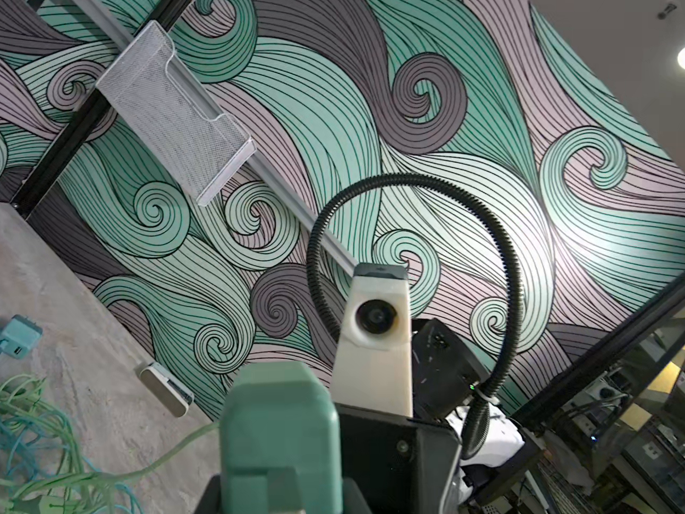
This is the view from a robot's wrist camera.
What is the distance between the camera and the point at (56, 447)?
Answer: The point at (56, 447) sits about 35.8cm away.
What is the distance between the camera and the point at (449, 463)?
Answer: The point at (449, 463) sits about 17.2cm away.
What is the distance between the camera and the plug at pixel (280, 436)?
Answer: The plug at pixel (280, 436) sits about 7.4cm away.
